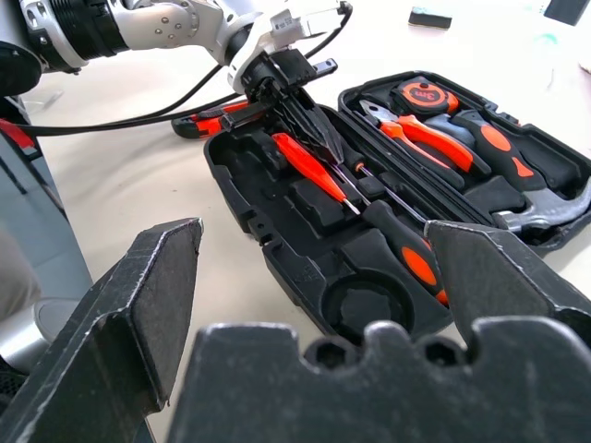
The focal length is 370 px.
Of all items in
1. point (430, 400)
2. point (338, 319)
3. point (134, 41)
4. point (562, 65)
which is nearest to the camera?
point (430, 400)

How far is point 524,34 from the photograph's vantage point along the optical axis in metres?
0.544

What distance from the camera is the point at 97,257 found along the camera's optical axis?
0.903ft

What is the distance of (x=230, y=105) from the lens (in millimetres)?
382

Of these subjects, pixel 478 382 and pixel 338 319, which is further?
pixel 338 319

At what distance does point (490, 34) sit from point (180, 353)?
66.5 centimetres

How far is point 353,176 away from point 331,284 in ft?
0.354

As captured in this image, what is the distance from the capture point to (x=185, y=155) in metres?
0.352

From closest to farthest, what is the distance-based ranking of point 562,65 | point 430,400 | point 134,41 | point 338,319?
point 430,400
point 338,319
point 134,41
point 562,65

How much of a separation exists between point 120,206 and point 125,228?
2.8 cm

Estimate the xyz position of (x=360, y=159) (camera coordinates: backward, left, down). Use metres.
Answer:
(-0.315, -0.059, -0.053)

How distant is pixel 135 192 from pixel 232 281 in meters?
0.134

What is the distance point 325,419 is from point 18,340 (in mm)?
421

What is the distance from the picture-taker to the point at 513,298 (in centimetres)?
6.5

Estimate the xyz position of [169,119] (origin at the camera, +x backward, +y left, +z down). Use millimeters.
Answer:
(-374, 126, -104)

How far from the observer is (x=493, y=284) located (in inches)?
2.79

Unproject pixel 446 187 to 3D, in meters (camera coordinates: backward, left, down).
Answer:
(-0.290, -0.123, -0.026)

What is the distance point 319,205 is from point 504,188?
153 mm

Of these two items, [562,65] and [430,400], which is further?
[562,65]

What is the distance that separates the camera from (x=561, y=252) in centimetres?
25.8

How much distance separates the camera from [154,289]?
66mm

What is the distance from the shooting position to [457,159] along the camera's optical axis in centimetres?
31.9

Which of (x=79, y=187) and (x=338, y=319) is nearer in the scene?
(x=338, y=319)
